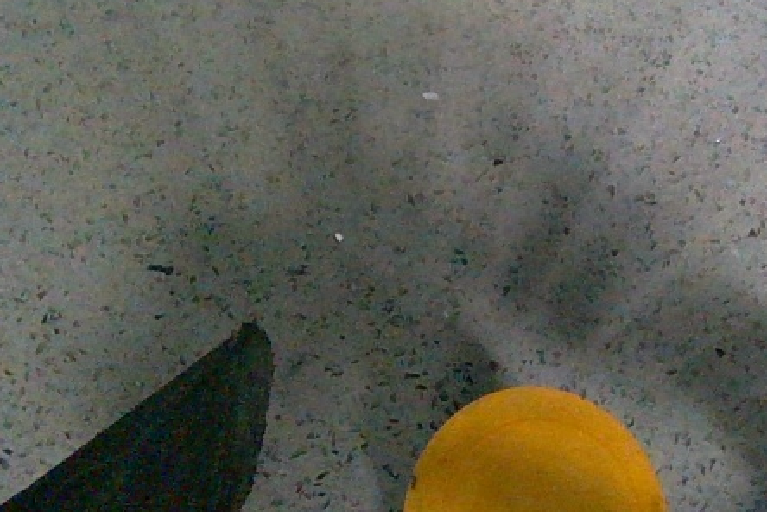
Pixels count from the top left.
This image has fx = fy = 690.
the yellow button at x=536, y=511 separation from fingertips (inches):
0.9
